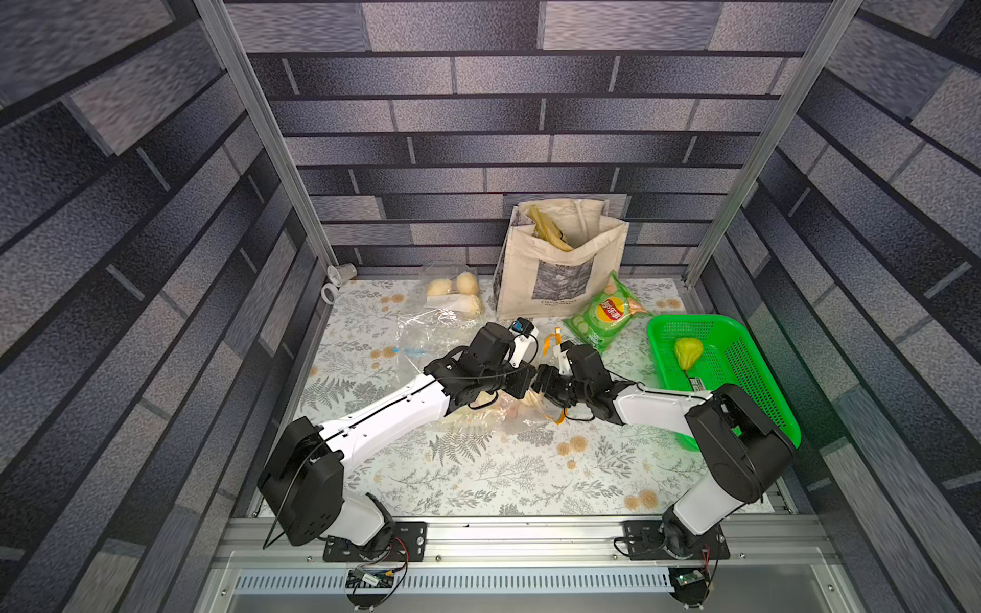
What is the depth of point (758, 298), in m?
0.955
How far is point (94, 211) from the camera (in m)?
0.504
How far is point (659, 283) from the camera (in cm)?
121.7
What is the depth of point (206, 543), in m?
0.712
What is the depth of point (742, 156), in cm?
95.3
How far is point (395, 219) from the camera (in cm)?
110.7
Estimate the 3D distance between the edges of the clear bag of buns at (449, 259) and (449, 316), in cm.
23.2
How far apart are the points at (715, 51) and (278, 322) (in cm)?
118.4
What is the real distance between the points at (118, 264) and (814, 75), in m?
1.317
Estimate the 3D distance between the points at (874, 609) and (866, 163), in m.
0.807
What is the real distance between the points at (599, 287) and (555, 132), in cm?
42.6
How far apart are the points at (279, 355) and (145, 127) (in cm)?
55.4
